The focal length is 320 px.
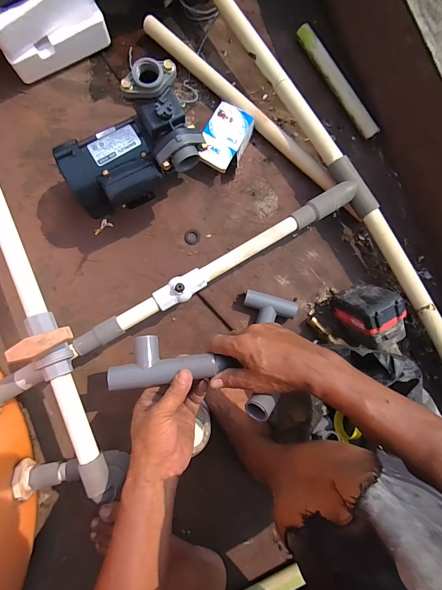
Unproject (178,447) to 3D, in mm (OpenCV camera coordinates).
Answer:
(-53, 192, 396)

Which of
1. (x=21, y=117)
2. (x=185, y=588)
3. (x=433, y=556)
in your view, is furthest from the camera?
(x=21, y=117)

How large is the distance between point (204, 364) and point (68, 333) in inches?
6.90

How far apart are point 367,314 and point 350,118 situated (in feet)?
1.41

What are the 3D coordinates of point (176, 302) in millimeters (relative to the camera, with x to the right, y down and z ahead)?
(-75, 12, 525)

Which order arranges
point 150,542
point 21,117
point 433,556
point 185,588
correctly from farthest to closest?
point 21,117 > point 185,588 > point 150,542 > point 433,556

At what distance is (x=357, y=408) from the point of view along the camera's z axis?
33.9 cm

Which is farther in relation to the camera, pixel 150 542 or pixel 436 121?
pixel 436 121

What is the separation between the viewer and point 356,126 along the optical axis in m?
0.67

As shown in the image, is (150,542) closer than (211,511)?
Yes

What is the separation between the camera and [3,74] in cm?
64.7

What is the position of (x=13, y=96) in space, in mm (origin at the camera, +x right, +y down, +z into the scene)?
(-426, -406, 650)

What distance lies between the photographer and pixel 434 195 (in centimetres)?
59.5

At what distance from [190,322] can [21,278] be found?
298 millimetres

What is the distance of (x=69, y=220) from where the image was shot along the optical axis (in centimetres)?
63.6

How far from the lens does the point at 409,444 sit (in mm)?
316

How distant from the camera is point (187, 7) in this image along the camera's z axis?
68.8 cm

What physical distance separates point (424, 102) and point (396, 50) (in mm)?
113

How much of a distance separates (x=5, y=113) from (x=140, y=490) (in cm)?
73.6

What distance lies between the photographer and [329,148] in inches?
23.18

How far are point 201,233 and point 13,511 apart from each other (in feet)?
1.82

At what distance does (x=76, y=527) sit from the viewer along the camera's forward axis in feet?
1.98

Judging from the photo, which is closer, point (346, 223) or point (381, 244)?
point (381, 244)
